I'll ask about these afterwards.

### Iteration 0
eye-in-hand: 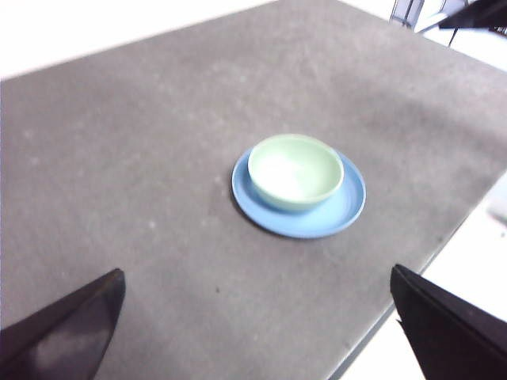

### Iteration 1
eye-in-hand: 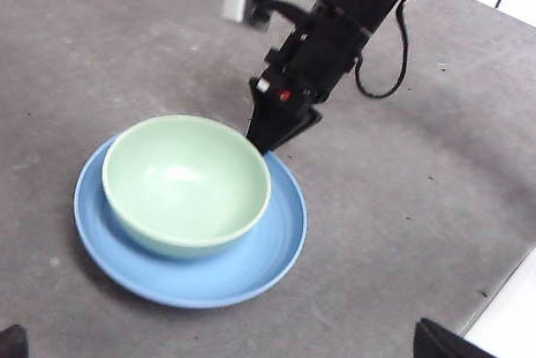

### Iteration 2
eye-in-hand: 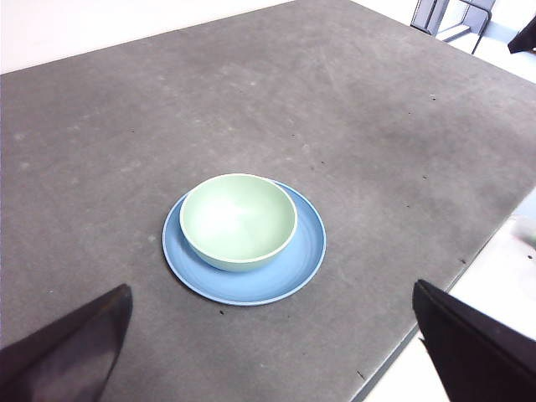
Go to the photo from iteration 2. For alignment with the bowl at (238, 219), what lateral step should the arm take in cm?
4.9 cm to the left

